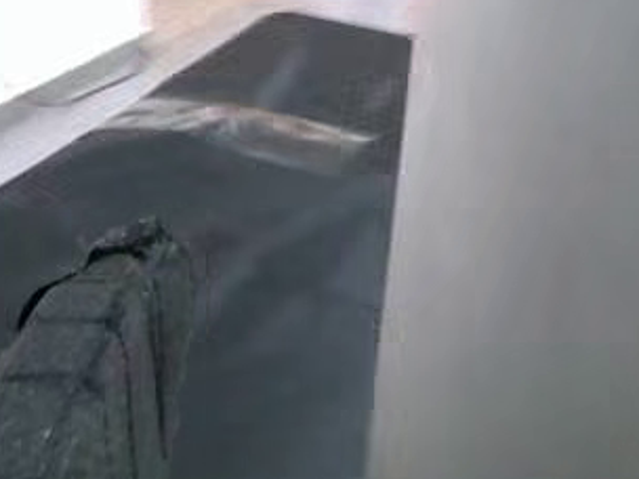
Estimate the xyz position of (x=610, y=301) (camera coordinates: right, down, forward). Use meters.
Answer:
(0.019, 0.004, 0.054)

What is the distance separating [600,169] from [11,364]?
5.1 cm

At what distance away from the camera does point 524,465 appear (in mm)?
61

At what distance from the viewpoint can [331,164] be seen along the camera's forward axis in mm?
488

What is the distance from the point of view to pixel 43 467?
6.5 cm

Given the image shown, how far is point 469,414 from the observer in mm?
63

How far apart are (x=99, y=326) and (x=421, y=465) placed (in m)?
0.031

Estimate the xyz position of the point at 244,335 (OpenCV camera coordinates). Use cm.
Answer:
(-3.1, 4.0, 36.1)

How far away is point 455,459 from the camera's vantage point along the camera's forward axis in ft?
0.213

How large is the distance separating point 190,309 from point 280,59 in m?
0.537

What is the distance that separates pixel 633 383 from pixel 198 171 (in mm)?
436

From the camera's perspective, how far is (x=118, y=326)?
78mm

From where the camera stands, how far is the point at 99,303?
8.1 cm

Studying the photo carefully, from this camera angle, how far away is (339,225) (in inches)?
17.13

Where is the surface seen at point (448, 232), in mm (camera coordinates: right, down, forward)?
(9, -1, 60)

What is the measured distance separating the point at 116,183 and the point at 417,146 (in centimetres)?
42.2

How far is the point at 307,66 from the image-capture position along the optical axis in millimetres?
613
